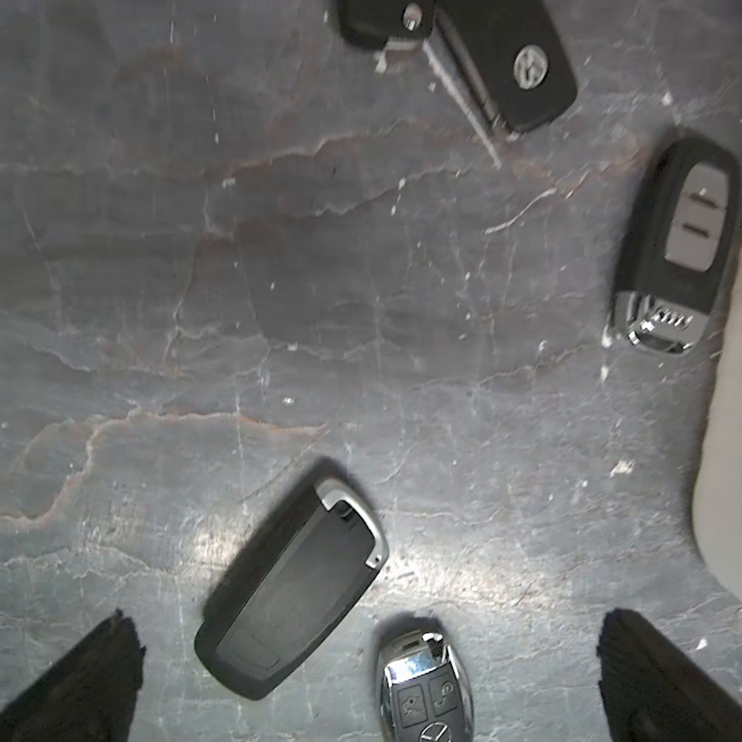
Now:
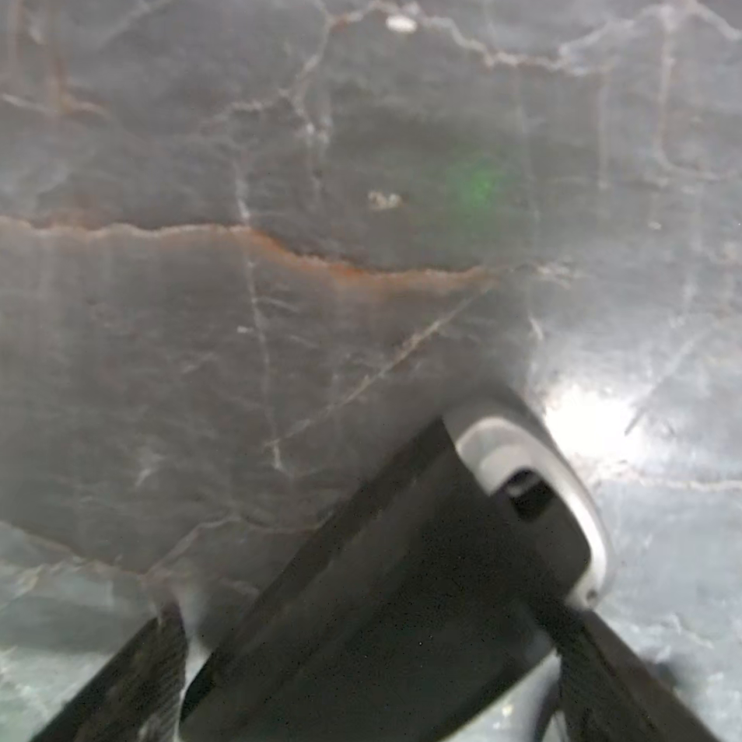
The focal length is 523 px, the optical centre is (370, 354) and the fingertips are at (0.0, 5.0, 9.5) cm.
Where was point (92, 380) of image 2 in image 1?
[171, 476]
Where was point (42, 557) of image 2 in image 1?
[130, 568]
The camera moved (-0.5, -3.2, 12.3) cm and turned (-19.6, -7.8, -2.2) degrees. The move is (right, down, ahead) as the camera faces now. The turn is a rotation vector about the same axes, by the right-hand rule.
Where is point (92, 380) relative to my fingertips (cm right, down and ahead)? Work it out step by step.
Match in image 1: (171, 476)
Lens distortion: small
With the camera's turn undone = (171, 476) rotated by (19.6, 7.8, 2.2) degrees = (251, 287)
Shift in x = 251 − 92 = 159 px
Pixels from centre = 251 − 370 = -119 px
Depth = (focal length × move right − pixels from centre × move ahead) ÷ shift = (523 × (-0.5) − (-119) × 12.3) ÷ 159 = (-261.5 − (-1463.7)) ÷ 159 = 1202.2 ÷ 159 = 7.6 cm
Right of the camera = (x − centre x) × depth ÷ focal length = (92 − 370) × 7.6 ÷ 523 = -4.0 cm
Down from the camera = (y − centre y) × depth ÷ focal length = (380 − 354) × 7.6 ÷ 523 = 0.4 cm
Offset = (right, down, depth) − fingertips = (-4.0, 0.4, 7.6) − (0.0, 5.0, 9.5) = (-4.0, -4.6, -1.9) cm
If I closed now, would that point be between the fingertips? no
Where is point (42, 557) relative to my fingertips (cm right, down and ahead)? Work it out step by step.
Match in image 1: (130, 568)
Lens distortion: small, but non-square pixels can throw off triangulation
Depth ≈ 8.8 cm
Right of the camera ≈ -5.5 cm
Down from the camera ≈ 3.2 cm
Offset = (right, down, depth) − fingertips = (-5.5, 3.2, 8.8) − (0.0, 5.0, 9.5) = (-5.5, -1.8, -0.7) cm
If I closed now, would that point be between the fingertips? no
